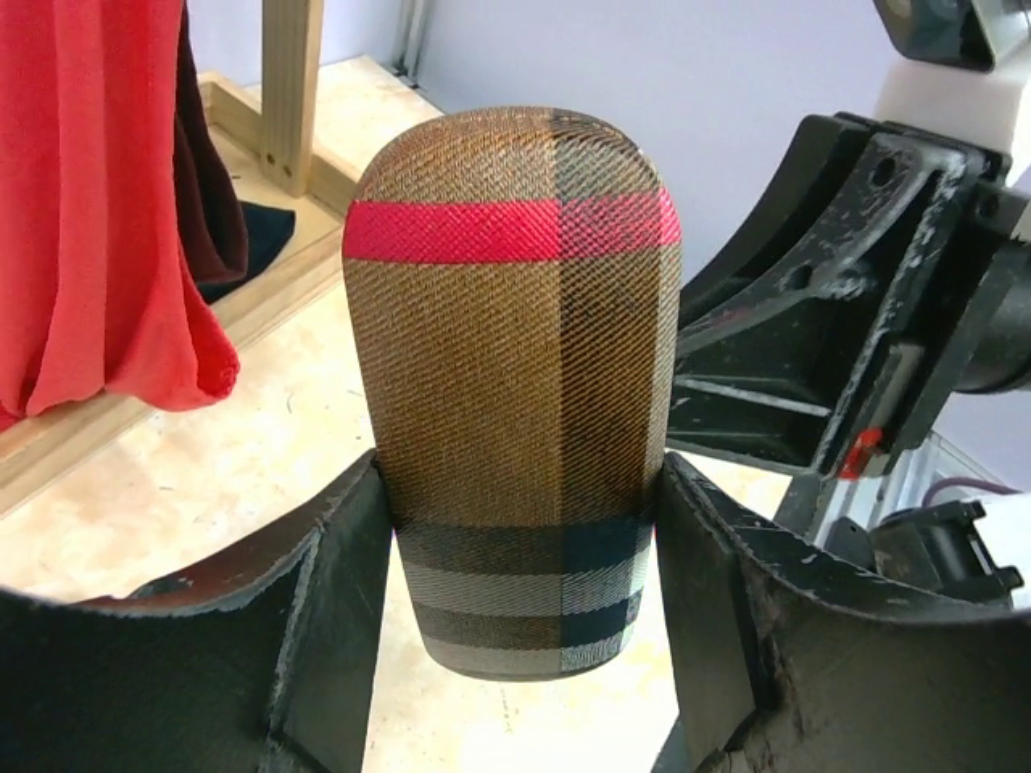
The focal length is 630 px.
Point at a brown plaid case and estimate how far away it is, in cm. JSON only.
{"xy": [513, 232], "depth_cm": 10.0}
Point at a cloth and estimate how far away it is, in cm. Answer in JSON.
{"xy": [105, 310], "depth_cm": 28.1}
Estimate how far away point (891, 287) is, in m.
0.168
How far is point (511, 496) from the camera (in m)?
0.123
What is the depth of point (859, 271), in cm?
17.2
